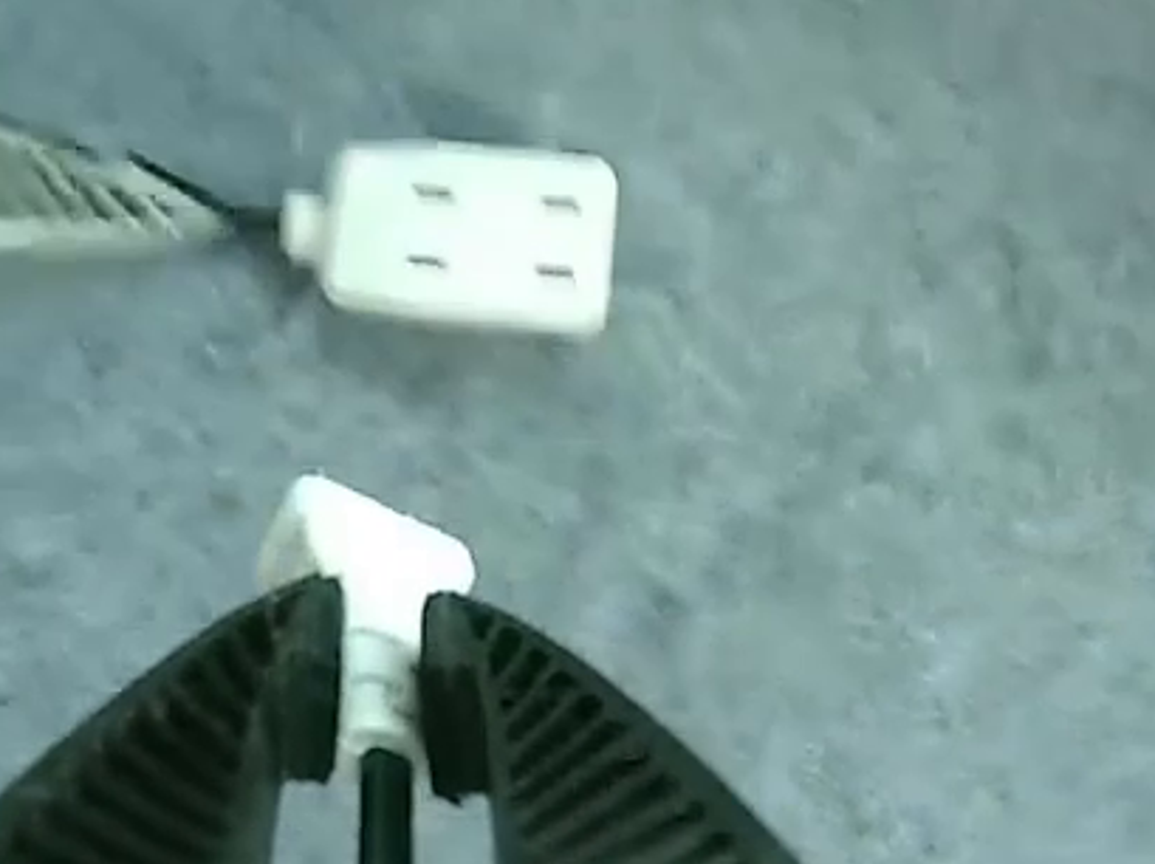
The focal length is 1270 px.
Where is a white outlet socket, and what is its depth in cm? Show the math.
Pixel: (453, 235)
Edge pixels: (287, 222), (614, 247)
Apparent span = sqrt((614 - 287)^2 + (247 - 222)^2) = 328 px
True span ≈ 5.7 cm
Distance from the camera = focal length * true span / apparent span = 1270 * 5.7 / 328 = 22.1 cm
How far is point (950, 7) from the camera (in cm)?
25.0
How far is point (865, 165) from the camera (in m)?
0.244
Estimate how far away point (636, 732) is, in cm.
10.4
